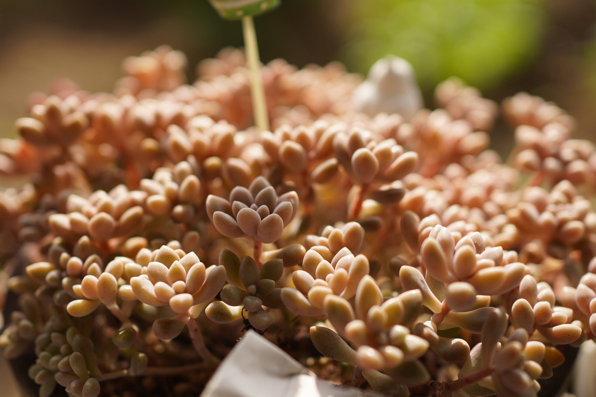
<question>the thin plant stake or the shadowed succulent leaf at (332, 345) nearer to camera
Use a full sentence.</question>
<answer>Between the thin plant stake and the shadowed succulent leaf at (332, 345), the one that comes first in depth is the shadowed succulent leaf.</answer>
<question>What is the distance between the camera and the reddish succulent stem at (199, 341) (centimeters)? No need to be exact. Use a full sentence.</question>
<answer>The reddish succulent stem at (199, 341) has a depth from the camera of 17 cm.</answer>
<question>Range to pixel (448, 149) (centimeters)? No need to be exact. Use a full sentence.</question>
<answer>Along the camera's viewing axis, pixel (448, 149) is 24 cm out.</answer>
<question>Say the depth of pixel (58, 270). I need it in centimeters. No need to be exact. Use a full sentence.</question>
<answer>The depth at pixel (58, 270) is 18 cm.</answer>
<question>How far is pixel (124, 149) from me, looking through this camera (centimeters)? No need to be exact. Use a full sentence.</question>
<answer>The depth of pixel (124, 149) is 23 cm.</answer>
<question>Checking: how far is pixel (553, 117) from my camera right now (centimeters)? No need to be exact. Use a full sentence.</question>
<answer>The depth at pixel (553, 117) is 26 cm.</answer>
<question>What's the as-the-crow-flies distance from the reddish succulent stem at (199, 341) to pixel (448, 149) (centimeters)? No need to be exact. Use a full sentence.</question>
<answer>Pixel (448, 149) lies at a distance from the reddish succulent stem at (199, 341) of about 13 cm.</answer>
